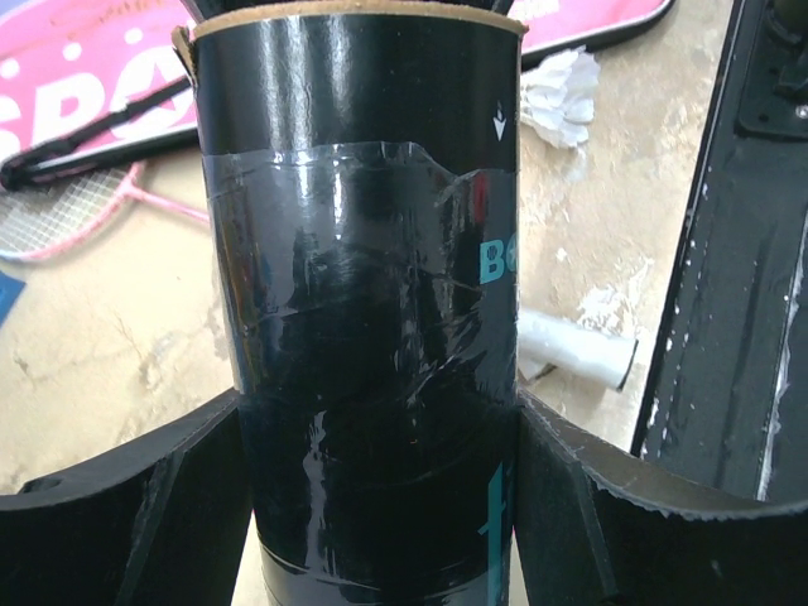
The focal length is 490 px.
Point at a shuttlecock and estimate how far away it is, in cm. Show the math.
Pixel: (557, 89)
Edges: (551, 144), (563, 50)
Apparent size = sqrt((563 - 551)^2 + (144 - 50)^2) = 95 px
Real size ≈ 6.3 cm
Distance = focal length * real size / apparent size = 490 * 6.3 / 95 = 32.5 cm
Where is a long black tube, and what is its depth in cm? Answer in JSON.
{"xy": [357, 131], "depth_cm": 7.5}
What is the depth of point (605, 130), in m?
0.37
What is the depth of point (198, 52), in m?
0.08
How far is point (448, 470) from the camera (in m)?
0.10
